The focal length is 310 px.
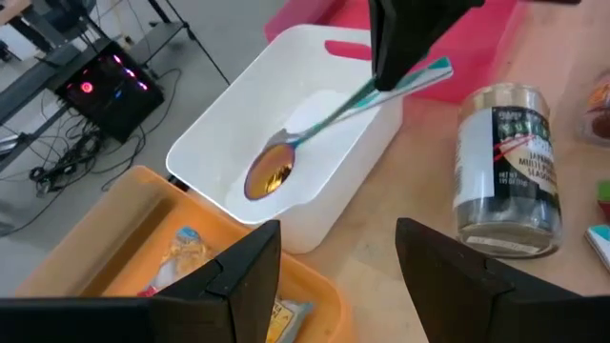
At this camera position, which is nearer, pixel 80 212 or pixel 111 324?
pixel 111 324

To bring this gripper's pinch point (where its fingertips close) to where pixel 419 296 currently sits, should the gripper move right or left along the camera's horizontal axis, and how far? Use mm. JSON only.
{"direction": "right", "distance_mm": 22}

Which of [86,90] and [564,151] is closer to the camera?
[564,151]

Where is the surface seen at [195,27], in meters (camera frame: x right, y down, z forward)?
(-0.992, -1.310, 2.726)

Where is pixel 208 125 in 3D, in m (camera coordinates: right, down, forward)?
(-0.091, -0.045, 0.282)

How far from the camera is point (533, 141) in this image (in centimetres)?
19.0

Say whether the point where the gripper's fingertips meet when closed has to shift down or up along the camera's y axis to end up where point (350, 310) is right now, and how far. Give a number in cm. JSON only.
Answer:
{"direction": "down", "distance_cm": 7.9}

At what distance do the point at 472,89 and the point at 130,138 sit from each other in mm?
2287

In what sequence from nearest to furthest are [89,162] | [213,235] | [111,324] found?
[111,324] → [213,235] → [89,162]

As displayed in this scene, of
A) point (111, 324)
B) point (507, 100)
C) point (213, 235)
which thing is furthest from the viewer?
point (213, 235)

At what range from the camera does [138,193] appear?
0.305 metres

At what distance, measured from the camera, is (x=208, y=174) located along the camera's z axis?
29.6cm

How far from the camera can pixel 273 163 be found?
0.857ft

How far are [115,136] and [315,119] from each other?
2.198 m

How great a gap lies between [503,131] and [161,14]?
3051mm

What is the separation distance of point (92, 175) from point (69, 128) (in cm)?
72.0

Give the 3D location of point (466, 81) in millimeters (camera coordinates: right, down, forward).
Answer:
(139, -81, 269)

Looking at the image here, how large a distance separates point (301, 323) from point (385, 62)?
19.4 cm

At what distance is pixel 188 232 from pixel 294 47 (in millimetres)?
209

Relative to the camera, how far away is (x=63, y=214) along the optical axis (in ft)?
6.217

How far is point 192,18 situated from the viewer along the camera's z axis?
2.859 m

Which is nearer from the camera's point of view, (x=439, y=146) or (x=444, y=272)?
(x=444, y=272)

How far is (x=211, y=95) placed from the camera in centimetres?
204.0

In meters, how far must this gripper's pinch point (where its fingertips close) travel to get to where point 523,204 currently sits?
0.125

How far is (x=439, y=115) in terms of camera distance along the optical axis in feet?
0.962

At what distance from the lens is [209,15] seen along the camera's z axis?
2774 millimetres

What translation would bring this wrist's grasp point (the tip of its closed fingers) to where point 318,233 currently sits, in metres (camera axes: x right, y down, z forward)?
(-0.001, 0.028, 0.135)
